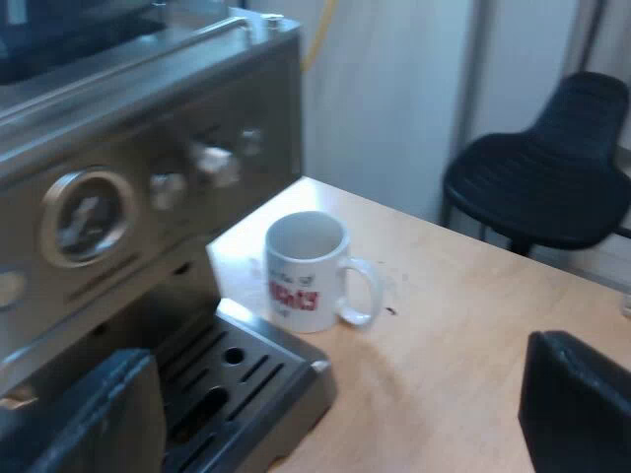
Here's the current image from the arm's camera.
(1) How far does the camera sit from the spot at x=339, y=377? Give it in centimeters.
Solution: about 54.3 cm
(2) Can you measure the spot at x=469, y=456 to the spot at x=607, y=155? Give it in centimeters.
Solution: about 83.6 cm
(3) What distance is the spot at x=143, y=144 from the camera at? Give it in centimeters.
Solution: about 27.0 cm
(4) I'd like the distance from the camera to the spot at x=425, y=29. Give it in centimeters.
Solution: about 124.6 cm
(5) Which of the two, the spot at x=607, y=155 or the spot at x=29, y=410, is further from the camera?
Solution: the spot at x=607, y=155
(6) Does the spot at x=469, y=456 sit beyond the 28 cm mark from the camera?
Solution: yes
